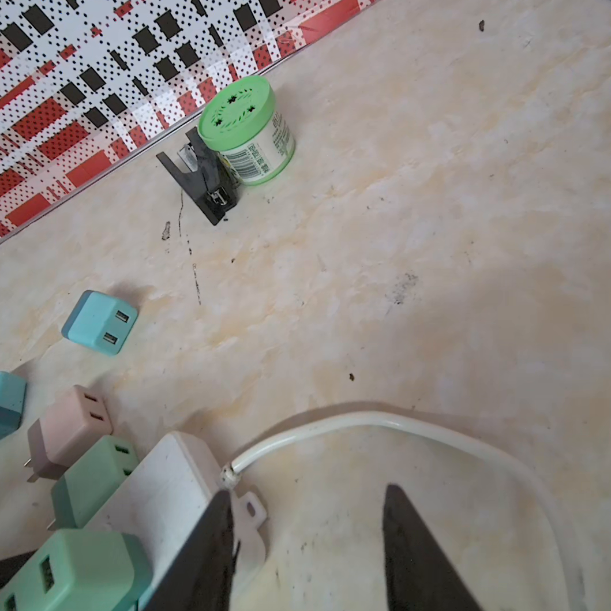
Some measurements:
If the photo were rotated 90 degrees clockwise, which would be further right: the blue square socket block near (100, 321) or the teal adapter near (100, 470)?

the blue square socket block

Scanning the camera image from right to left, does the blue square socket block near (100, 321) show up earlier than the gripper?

no

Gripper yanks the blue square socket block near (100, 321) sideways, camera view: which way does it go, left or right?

right

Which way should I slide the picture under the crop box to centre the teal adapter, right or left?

right

